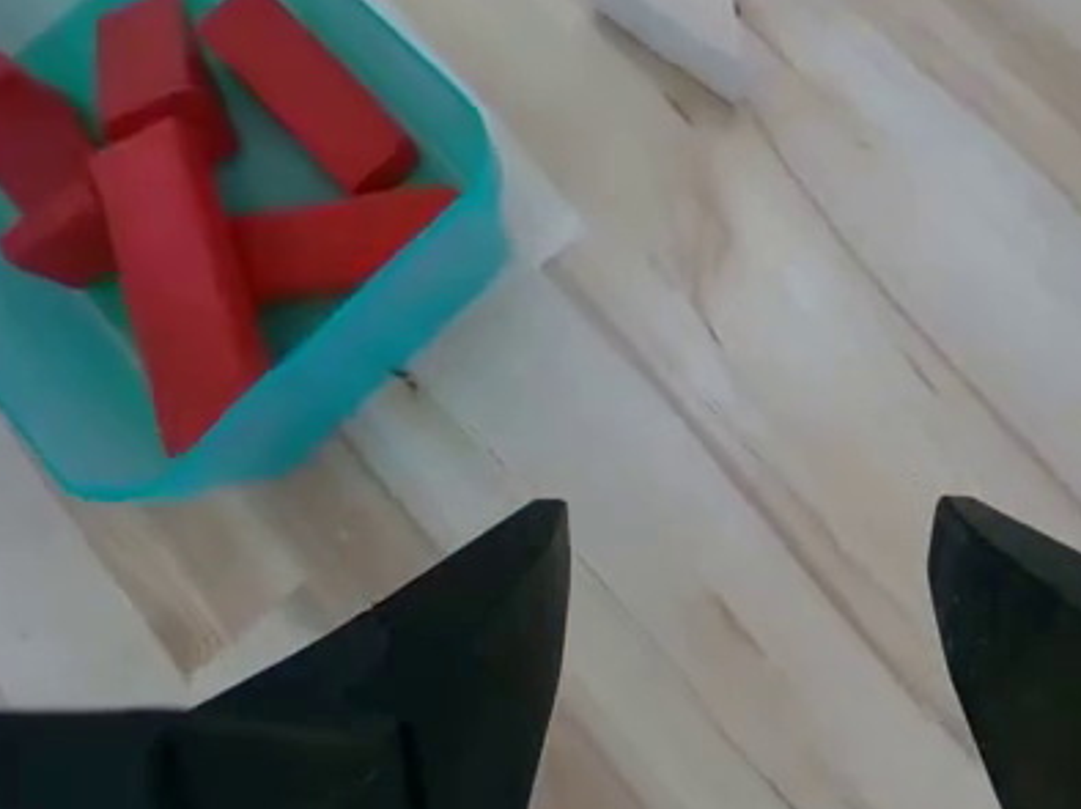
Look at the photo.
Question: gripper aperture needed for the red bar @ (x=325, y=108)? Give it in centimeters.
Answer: I'd put it at 2.5 cm.

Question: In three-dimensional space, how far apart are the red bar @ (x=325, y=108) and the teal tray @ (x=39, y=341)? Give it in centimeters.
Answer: About 10.2 cm apart.

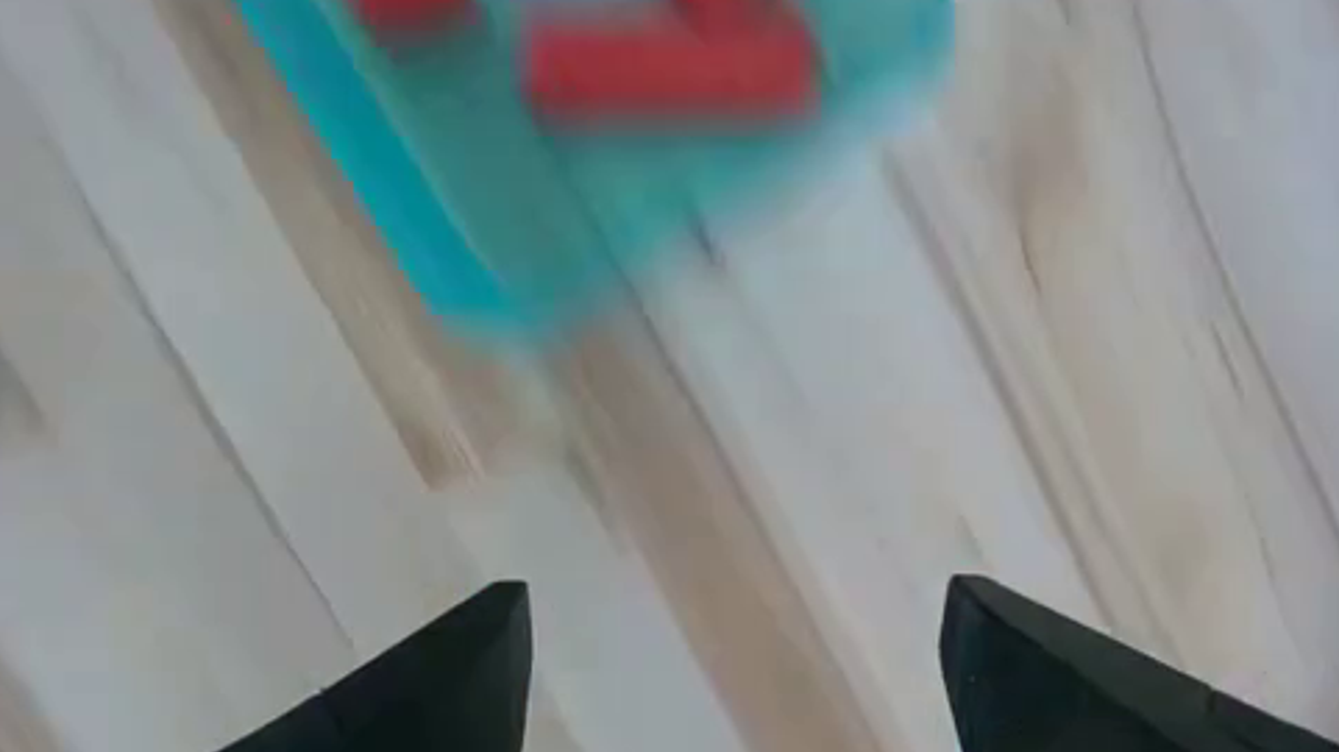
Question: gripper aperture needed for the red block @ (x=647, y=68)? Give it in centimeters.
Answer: I'd put it at 2.5 cm.

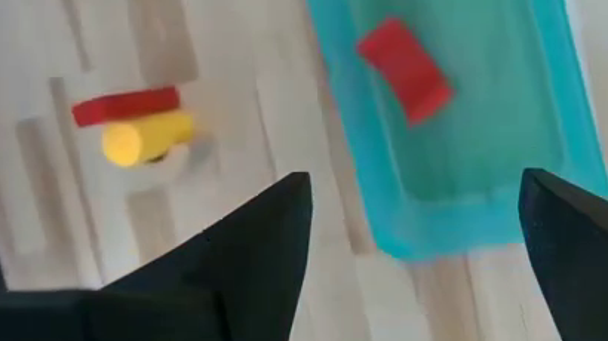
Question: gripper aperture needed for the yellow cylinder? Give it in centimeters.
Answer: I'd put it at 2.9 cm.

